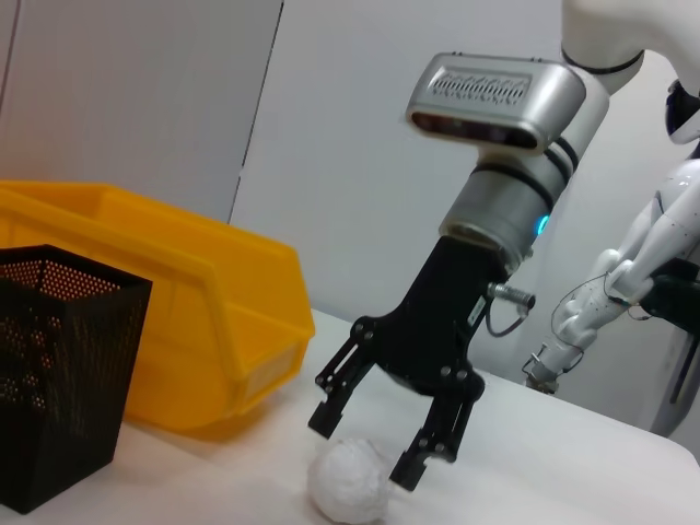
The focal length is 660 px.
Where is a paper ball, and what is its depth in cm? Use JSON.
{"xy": [348, 475], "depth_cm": 37.9}
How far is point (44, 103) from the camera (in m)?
0.524
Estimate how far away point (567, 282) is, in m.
2.443
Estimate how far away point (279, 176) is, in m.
0.873
